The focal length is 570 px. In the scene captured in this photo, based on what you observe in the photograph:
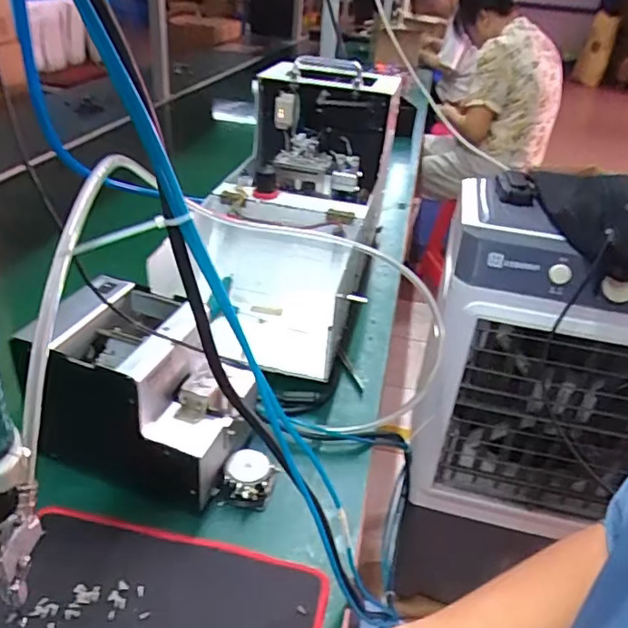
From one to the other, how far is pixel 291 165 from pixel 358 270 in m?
0.176

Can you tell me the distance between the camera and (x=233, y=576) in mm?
467

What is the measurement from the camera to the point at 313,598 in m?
0.453

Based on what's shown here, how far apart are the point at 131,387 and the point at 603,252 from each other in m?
0.571

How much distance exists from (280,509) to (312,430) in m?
0.094

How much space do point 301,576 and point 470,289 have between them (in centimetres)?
45.8

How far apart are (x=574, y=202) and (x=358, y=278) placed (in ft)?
1.013

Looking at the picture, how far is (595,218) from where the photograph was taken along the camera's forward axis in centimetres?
70.9

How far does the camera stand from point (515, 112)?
1.759 metres

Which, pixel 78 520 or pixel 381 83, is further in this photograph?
pixel 381 83

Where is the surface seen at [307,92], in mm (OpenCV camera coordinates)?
(-10, -330, 841)

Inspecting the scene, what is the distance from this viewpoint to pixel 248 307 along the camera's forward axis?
2.499ft

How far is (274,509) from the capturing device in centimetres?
52.6

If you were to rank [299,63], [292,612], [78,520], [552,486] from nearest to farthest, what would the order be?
[292,612] < [78,520] < [299,63] < [552,486]

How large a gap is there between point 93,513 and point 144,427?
10.1cm

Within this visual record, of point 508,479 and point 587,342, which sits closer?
point 587,342

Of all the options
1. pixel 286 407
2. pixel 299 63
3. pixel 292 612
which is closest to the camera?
pixel 292 612

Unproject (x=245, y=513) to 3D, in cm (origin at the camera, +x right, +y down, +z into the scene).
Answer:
(-6.3, 18.4, 52.4)

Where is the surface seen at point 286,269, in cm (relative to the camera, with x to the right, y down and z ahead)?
(-3.8, -6.0, 76.9)

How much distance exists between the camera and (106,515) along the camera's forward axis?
20.04 inches

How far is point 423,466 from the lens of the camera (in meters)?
0.943

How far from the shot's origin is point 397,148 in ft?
4.771

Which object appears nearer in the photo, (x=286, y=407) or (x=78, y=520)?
(x=78, y=520)
